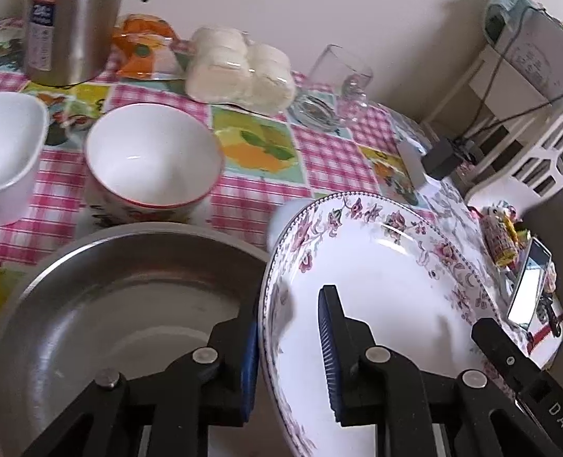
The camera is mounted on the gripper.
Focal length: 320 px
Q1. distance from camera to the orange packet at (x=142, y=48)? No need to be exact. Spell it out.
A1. thirty-three centimetres

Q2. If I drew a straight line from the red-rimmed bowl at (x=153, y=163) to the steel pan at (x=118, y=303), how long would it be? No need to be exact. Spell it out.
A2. sixteen centimetres

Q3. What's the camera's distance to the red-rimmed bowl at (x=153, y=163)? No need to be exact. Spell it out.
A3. twenty-nine centimetres

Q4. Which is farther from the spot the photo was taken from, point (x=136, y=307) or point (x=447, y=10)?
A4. point (x=447, y=10)

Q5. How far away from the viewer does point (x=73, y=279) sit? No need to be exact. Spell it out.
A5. sixteen centimetres

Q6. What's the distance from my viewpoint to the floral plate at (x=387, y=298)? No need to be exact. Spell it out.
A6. eighteen centimetres

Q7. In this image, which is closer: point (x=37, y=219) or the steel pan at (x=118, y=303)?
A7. the steel pan at (x=118, y=303)

